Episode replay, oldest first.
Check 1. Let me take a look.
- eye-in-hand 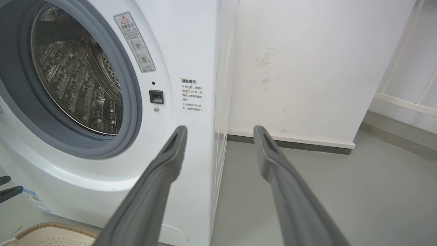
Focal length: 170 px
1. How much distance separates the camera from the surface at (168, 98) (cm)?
Approximately 27.7 centimeters.
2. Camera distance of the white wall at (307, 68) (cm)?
77.1 centimeters, roughly.
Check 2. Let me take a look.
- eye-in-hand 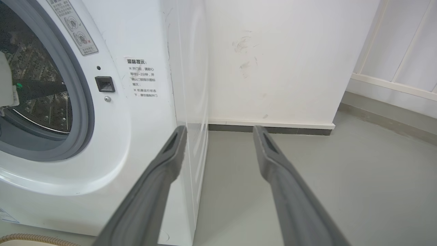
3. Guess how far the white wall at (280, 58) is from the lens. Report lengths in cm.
I'd say 77.1 centimeters.
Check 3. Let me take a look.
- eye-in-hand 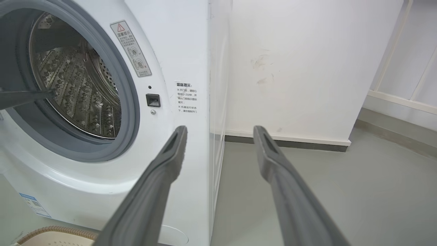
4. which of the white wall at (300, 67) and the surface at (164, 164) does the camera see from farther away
It would be the white wall at (300, 67).
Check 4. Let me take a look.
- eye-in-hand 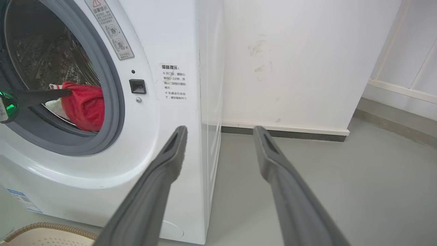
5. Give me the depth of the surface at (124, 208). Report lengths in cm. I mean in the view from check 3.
Maybe 6.1 centimeters.
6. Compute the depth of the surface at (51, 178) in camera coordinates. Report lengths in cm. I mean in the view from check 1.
41.7 centimeters.
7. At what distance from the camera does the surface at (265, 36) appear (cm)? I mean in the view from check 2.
The depth is 73.1 centimeters.
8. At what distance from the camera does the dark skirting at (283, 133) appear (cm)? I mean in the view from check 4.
95.4 centimeters from the camera.
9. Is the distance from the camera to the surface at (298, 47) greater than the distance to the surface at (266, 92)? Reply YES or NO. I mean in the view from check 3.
NO.
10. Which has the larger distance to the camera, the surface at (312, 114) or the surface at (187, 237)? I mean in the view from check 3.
I think the surface at (312, 114).
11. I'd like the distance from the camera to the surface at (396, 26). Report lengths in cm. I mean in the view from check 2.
Close to 96.5 centimeters.
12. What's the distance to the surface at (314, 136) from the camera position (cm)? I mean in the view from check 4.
Close to 93.7 centimeters.
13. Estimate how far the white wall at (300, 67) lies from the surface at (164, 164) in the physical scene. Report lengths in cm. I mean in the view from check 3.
Close to 86.6 centimeters.
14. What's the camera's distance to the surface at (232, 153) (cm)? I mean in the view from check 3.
I'd estimate 93.7 centimeters.
